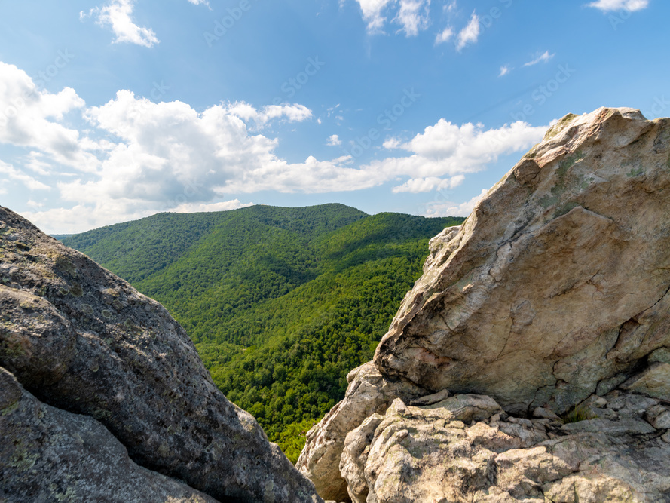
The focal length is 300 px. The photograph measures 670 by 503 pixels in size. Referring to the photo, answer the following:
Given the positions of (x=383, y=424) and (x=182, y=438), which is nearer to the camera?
(x=182, y=438)

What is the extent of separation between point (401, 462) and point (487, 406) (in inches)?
160

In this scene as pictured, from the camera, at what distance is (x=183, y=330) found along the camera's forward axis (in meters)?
8.14

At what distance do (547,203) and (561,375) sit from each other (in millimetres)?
6645

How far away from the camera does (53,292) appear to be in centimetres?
567

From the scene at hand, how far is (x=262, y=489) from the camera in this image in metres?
7.22

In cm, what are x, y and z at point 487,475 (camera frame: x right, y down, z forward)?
(462, 685, 921)

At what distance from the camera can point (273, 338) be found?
7074cm

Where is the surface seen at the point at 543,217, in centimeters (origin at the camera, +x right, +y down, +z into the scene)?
(727, -117, 1068)

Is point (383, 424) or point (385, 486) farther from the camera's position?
point (383, 424)

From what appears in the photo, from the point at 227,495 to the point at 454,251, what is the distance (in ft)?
34.3

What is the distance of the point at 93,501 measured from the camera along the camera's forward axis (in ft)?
14.5

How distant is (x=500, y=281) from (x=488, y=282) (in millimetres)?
371

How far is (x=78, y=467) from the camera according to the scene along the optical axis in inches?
177

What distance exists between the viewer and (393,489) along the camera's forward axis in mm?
9339

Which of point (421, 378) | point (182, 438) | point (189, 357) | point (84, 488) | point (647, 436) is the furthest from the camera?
point (421, 378)

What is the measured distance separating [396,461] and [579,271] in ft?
30.1

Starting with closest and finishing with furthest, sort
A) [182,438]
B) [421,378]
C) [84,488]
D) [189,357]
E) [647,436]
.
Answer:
[84,488] < [182,438] < [189,357] < [647,436] < [421,378]

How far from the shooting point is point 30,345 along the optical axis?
15.0 feet

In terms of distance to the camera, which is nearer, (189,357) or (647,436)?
(189,357)

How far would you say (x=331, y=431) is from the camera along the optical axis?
14.0 metres

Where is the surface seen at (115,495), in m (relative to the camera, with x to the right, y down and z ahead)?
(-3.60, 3.99, 4.69)

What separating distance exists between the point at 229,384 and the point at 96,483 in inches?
2197
